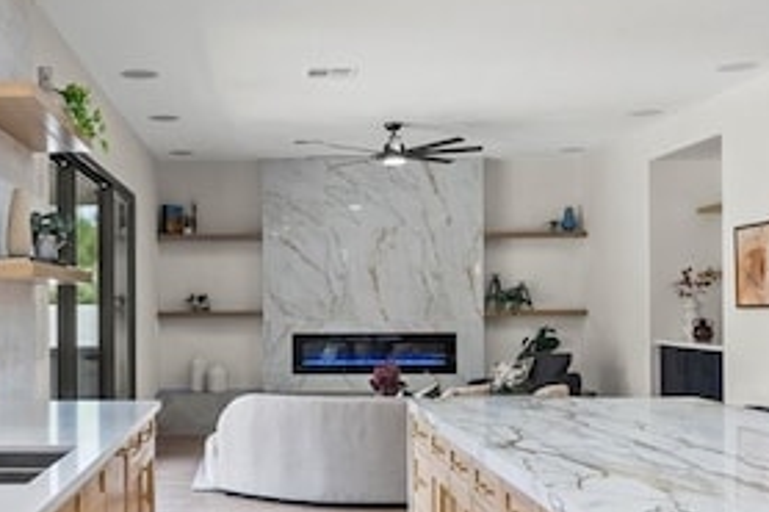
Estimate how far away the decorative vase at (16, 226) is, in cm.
408.6
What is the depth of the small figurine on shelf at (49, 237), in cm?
432.0
